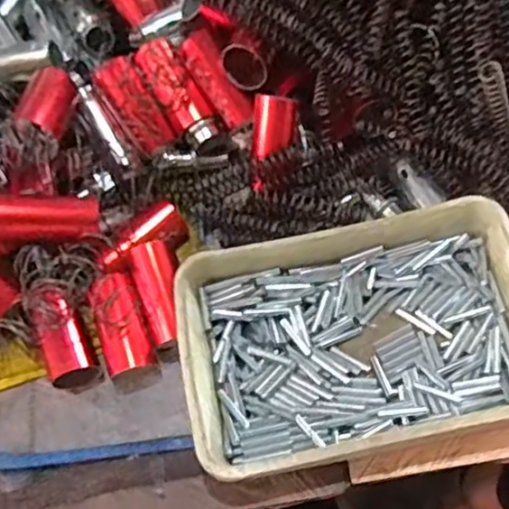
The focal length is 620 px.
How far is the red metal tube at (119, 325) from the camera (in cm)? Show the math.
Opposite edges: (104, 273), (139, 389)
True span ≈ 7.4 cm
Apparent span = sqrt((139 - 104)^2 + (389 - 273)^2) = 121 px
Depth = focal length * true span / apparent span = 620 * 7.4 / 121 = 37.9 cm
